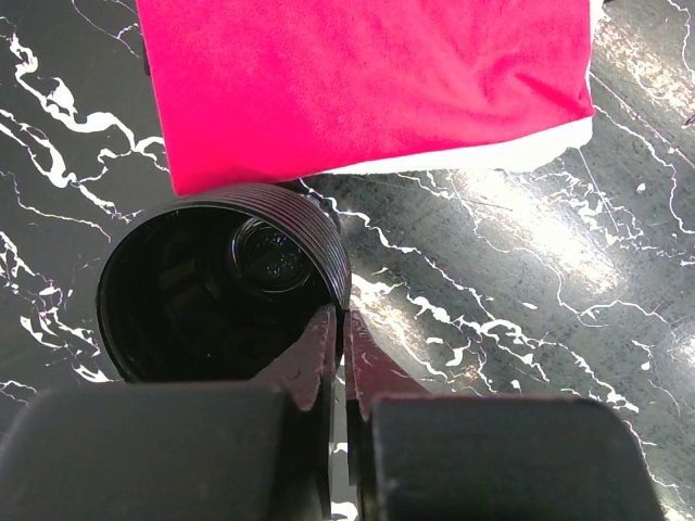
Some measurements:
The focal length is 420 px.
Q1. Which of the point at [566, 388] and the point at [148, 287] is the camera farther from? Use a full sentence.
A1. Between the point at [566, 388] and the point at [148, 287], the greater distance from the camera belongs to the point at [566, 388].

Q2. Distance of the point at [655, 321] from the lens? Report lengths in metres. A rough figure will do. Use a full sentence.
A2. From the look of it, the point at [655, 321] is 0.29 m from the camera.

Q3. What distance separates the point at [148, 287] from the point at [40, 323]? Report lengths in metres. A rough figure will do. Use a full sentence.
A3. The point at [148, 287] and the point at [40, 323] sit about 0.20 m from each other.

